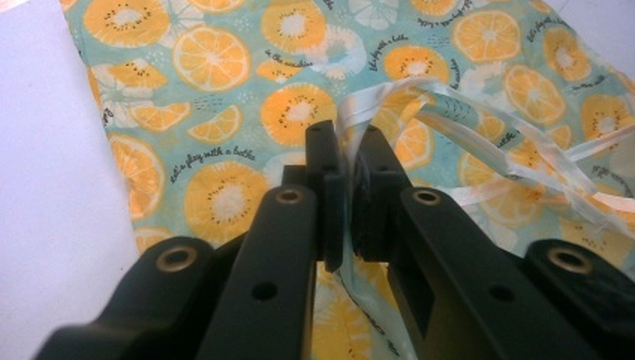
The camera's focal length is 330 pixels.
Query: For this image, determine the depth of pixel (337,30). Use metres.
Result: Pixel (337,30) sits about 0.234 metres away.
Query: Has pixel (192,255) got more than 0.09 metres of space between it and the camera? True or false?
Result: false
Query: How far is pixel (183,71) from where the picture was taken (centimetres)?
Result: Estimated at 20.4 centimetres.
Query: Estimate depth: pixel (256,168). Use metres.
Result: 0.181 metres or so.
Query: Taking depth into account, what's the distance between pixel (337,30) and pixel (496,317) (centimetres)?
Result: Somewhere around 22.5 centimetres.
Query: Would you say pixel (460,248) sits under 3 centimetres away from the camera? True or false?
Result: false
